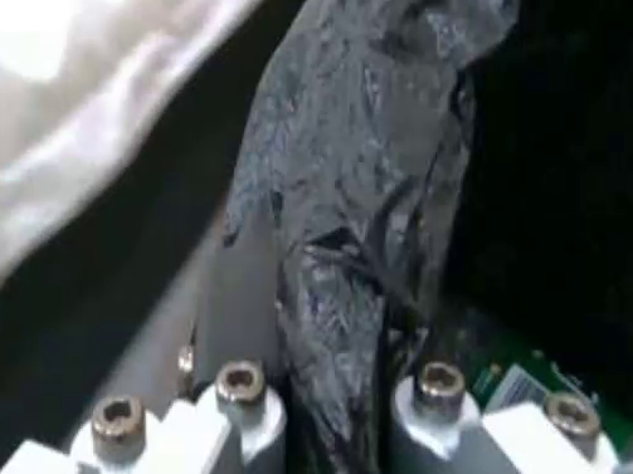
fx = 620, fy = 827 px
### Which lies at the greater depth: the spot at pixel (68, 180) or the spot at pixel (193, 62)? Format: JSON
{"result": "spot at pixel (193, 62)"}

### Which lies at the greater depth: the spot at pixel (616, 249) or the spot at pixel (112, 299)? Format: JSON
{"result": "spot at pixel (112, 299)"}

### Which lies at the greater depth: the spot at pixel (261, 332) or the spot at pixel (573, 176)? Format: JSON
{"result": "spot at pixel (573, 176)"}

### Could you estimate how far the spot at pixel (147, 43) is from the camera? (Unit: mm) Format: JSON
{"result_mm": 385}

